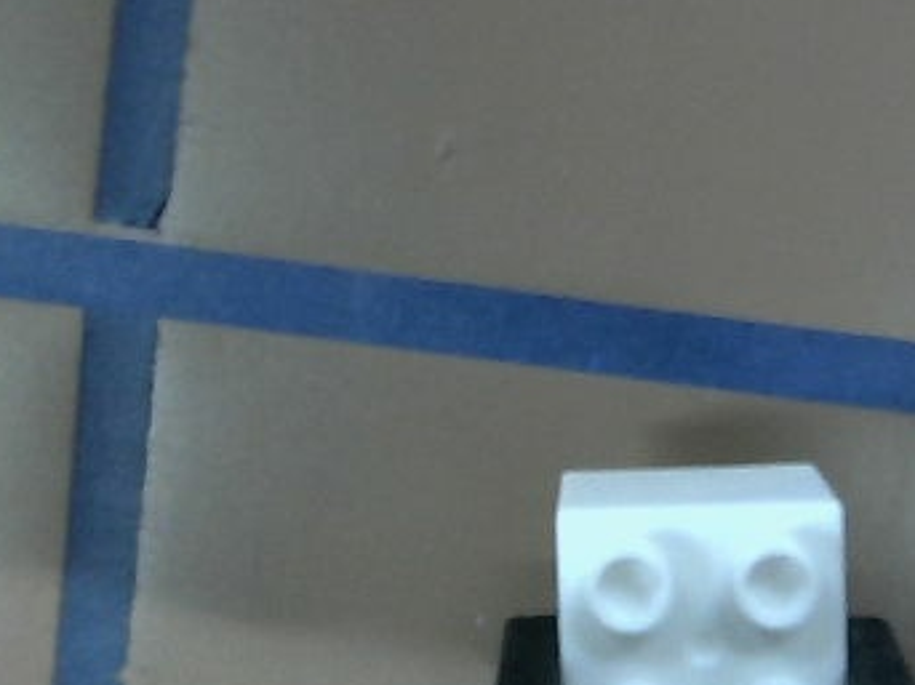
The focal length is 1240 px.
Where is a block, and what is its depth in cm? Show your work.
Location: (702, 606)
Endpoints: (562, 631), (844, 621)
Apparent size = √((844 - 562)² + (631 - 621)²) = 282 px
Physical size ≈ 3.1 cm
Depth = focal length × physical size / apparent size = 1240 × 3.1 / 282 = 13.6 cm
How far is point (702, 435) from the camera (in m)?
0.170
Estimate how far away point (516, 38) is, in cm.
16.7
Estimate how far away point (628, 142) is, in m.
0.168
